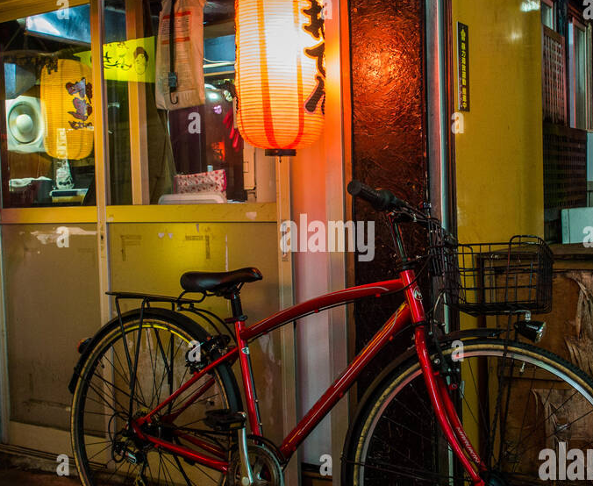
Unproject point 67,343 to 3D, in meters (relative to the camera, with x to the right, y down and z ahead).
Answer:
(-1.78, 0.79, 6.20)

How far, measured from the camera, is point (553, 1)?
306 inches

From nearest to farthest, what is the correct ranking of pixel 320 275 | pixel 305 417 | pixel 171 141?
pixel 305 417 < pixel 320 275 < pixel 171 141

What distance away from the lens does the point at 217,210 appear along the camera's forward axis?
5243 millimetres

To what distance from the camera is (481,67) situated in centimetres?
501

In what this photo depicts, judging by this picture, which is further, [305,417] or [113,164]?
[113,164]

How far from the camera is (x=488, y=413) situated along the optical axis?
416 centimetres

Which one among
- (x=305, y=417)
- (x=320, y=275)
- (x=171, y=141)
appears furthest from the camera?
(x=171, y=141)

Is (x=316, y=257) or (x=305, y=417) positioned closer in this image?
(x=305, y=417)

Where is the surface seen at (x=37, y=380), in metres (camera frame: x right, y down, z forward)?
(-2.08, 1.11, 6.41)

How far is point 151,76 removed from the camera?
5758mm

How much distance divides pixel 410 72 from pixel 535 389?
1921 mm

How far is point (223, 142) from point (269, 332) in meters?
1.52

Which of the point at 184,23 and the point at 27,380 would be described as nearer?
the point at 184,23

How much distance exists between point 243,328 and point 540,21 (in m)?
3.80

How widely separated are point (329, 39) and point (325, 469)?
264 cm

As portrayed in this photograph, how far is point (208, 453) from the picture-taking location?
14.8 feet

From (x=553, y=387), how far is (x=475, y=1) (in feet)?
7.97

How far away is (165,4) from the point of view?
558 centimetres

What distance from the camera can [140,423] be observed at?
4706mm

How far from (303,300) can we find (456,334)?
1587 mm

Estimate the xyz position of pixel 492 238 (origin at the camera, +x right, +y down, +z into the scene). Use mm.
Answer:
(1302, -31, 5206)

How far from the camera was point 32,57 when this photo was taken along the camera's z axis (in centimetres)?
658
